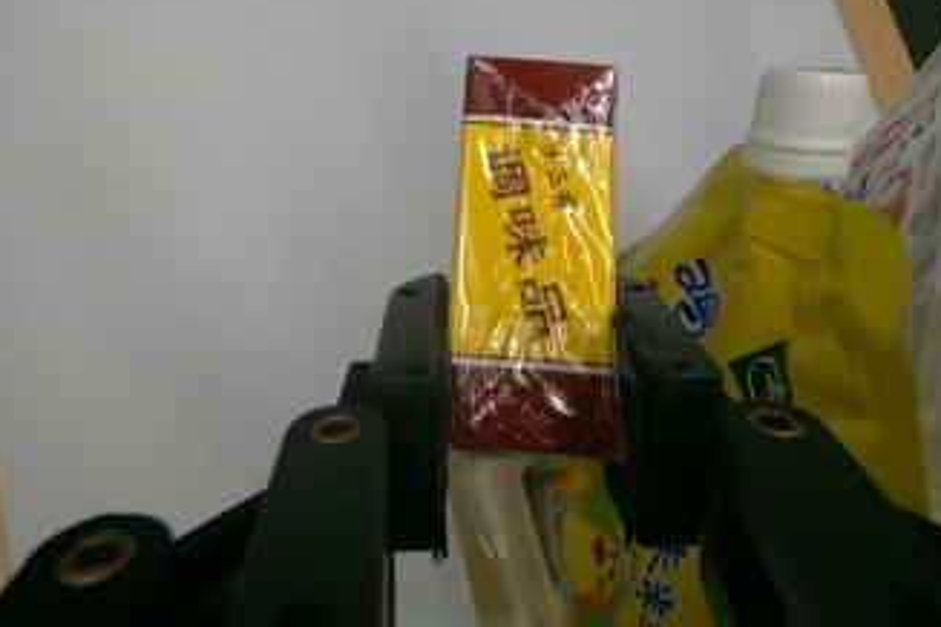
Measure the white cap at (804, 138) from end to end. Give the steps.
Physical size: about 2.1 cm
Opposite edges: (794, 179), (821, 70)
Apparent size = sqrt((821 - 794)^2 + (179 - 70)^2) = 112 px
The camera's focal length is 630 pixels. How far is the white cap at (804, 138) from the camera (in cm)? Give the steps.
Depth = focal length * physical size / apparent size = 630 * 2.1 / 112 = 11.8 cm
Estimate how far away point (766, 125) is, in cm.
12.7
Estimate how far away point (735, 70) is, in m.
0.381
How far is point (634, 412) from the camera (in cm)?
8.1
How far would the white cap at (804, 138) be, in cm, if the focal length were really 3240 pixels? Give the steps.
Depth = focal length * physical size / apparent size = 3240 * 2.1 / 112 = 60.8 cm
